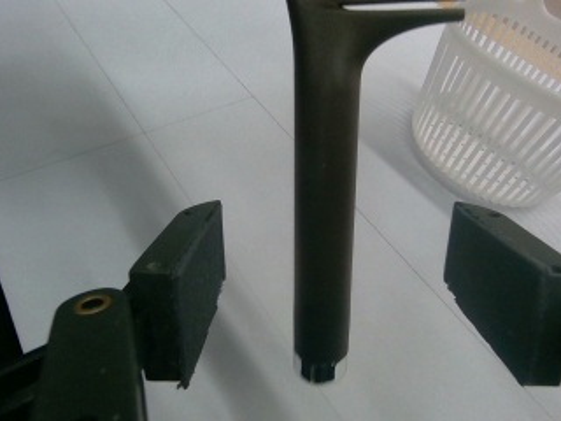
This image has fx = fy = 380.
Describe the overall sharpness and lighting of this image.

slightly soft, with muted indoor lighting

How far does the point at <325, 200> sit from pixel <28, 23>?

Pixel <28, 23> and the point at <325, 200> sit about 380 millimetres from each other.

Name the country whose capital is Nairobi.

Kenya

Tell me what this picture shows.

A dark object with a long handle is between two black gripper fingers above a pale, creased surface, with a white slotted plastic container at the upper right.

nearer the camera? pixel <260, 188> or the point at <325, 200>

Between pixel <260, 188> and the point at <325, 200>, the one more in the foreground is the point at <325, 200>.

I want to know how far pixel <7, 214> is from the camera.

From where the picture was taken, pixel <7, 214> is about 231 millimetres away.

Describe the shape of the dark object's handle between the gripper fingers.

long, straight and slender

